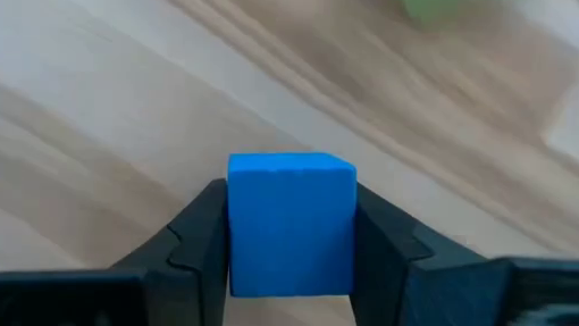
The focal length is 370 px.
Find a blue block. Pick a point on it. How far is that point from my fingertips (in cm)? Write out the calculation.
Where the fingertips would meet: pixel (280, 195), depth: about 10.9 cm
Blue block: pixel (291, 191), depth: about 8.3 cm
Ahead = object depth - fingertip depth = 8.3 - 10.9 = -2.6 cm
Right of the fingertips: about 0.0 cm
Down from the fingertips: about -0.5 cm
Total distance = sqrt(ahead^2 + right^2 + down^2) = sqrt((-2.6)^2 + 0.0^2 + (-0.5)^2) = 2.6 cm
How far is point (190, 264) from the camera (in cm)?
6.1
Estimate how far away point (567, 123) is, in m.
0.127
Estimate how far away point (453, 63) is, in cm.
12.5
